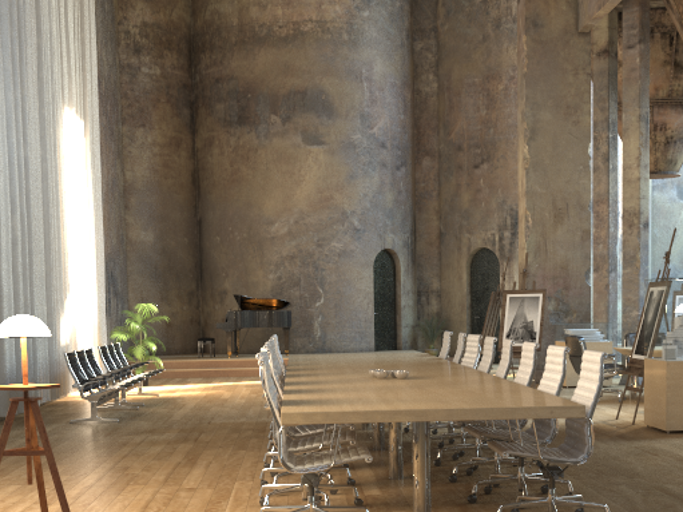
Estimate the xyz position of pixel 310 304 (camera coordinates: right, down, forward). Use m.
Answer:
(-0.66, 1.06, 25.64)

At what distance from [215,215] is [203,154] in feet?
4.80

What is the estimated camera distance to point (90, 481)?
894 centimetres

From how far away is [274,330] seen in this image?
84.3 feet

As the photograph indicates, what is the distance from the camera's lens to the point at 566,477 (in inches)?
338

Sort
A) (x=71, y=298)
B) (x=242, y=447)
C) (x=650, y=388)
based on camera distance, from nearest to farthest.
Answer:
(x=242, y=447)
(x=650, y=388)
(x=71, y=298)

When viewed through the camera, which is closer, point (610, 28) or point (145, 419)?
point (145, 419)

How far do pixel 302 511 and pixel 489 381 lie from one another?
2.15 meters

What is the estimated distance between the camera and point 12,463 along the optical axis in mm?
10197

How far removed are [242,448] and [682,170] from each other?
19763 millimetres

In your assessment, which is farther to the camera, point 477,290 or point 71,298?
point 477,290

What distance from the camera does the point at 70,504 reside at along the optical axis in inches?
310

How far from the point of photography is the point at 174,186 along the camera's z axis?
87.5 ft

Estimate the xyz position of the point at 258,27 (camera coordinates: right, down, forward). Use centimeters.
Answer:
(-174, -480, 2605)

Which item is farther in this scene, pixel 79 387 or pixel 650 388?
pixel 79 387

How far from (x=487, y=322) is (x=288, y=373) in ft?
33.1

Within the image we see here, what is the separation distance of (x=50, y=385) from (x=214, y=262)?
69.8 ft

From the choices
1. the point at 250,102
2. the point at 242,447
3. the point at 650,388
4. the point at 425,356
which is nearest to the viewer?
the point at 242,447

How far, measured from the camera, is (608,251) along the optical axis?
20386 mm

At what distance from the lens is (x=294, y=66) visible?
25.9 m

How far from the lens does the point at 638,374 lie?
40.7 feet

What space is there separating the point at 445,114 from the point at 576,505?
2145 cm

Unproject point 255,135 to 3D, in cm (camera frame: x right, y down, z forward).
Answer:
(-183, -254, 2600)
